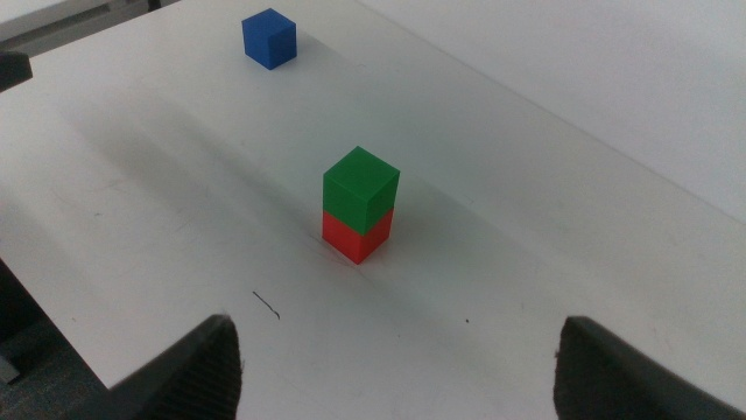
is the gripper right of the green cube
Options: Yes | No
Yes

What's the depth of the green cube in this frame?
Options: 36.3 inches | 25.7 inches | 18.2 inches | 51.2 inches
18.2 inches

